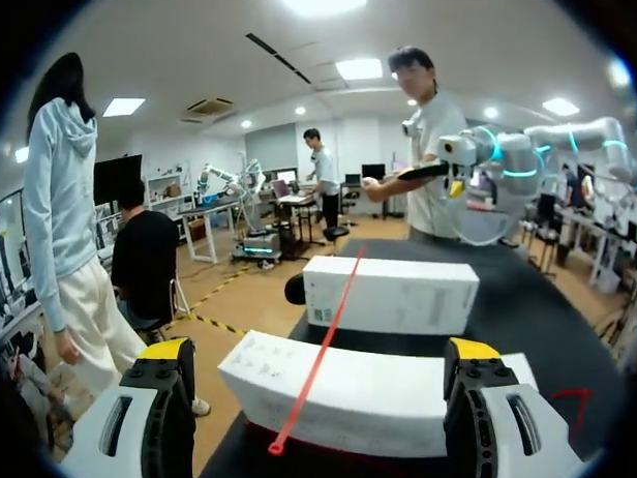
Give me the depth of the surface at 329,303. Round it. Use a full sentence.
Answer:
The surface at 329,303 has a depth from the camera of 0.3 m.
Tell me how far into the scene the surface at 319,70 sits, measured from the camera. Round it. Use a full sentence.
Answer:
The estimated depth of the surface at 319,70 from the camera is 2.5 m.
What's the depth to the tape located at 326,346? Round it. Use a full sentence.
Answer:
Looking through the camera, the tape located at 326,346 is about 0.2 m away.
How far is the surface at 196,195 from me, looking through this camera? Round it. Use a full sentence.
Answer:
The distance from the camera to the surface at 196,195 is 4.3 m.
